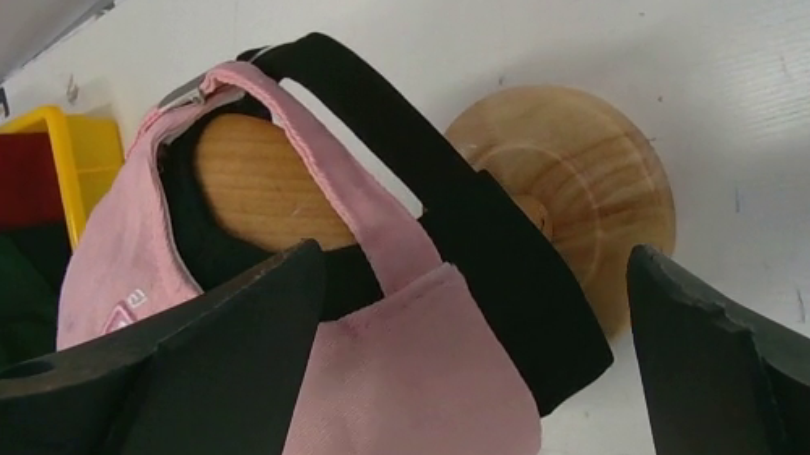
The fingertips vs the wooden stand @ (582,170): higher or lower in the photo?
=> lower
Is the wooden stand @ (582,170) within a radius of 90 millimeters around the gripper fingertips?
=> no
